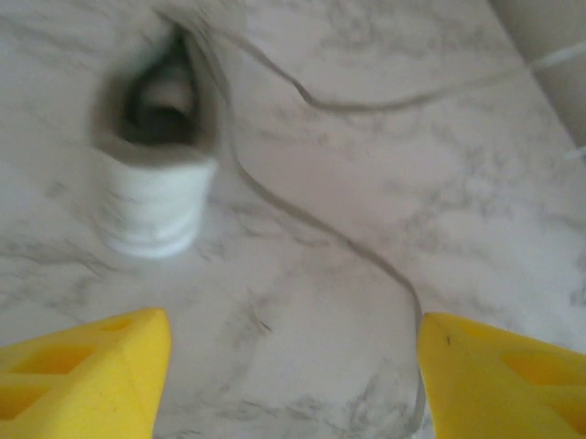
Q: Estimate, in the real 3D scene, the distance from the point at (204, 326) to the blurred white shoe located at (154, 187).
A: It comes to 11.6 cm.
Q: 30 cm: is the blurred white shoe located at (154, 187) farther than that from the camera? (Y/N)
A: N
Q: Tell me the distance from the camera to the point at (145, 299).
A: Looks like 23.4 cm.
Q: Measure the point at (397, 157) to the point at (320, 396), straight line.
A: Looks like 24.3 cm.
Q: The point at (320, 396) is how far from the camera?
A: Looks like 24.8 cm.
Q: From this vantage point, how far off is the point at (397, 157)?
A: Looks like 37.3 cm.
